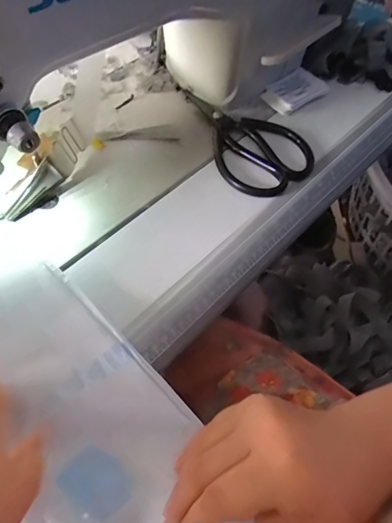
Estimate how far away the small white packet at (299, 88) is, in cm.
47.7
